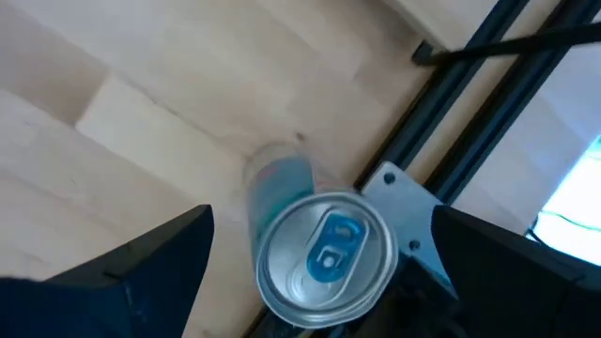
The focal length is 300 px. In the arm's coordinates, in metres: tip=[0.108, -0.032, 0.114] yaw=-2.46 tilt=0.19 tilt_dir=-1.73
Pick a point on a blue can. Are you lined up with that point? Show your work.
Blue can: at (319, 246)
Spot straight below the gripper: (319, 203)
Gap right in the picture ≈ 0.001 m
Gap up in the picture ≈ -0.020 m
Picture right, in the arm's axes = (cos(yaw), sin(yaw)) = (cos(-2.46), sin(-2.46)) = (-0.777, -0.630)
Picture up, in the arm's axes = (-sin(yaw), cos(yaw)) = (0.630, -0.777)
Move = gap right × picture right + gap up × picture up = 0.001 × (-0.777, -0.630) + (-0.020) × (0.630, -0.777) = (-0.013, 0.015) m
Target = tip + move = (0.108, -0.032) + (-0.013, 0.015) = (0.095, -0.017) m
Distance to move = √((-0.013)² + 0.015²) = 0.01985 m
Lined up (within 0.02 m)? 0.01985 < 0.02, so yes
